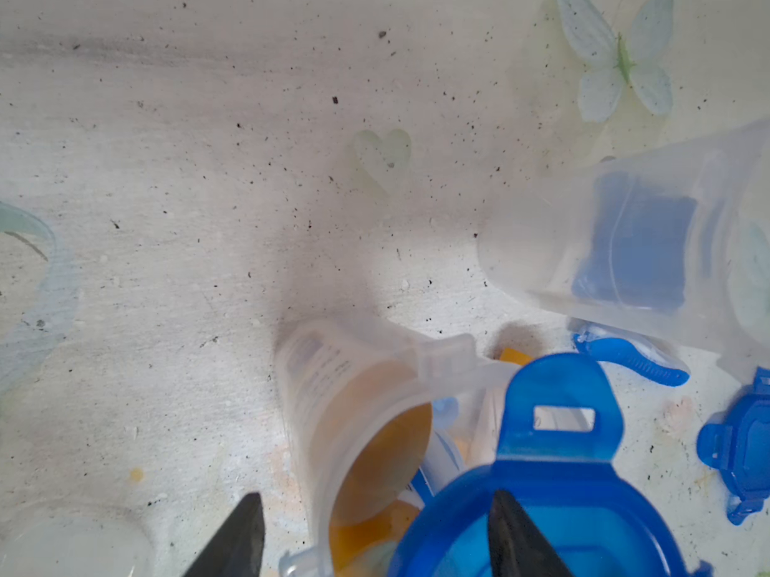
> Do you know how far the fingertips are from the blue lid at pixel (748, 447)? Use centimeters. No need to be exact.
About 40 centimeters
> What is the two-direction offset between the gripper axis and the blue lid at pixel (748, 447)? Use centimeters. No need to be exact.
30 centimeters to the right, then 18 centimeters down
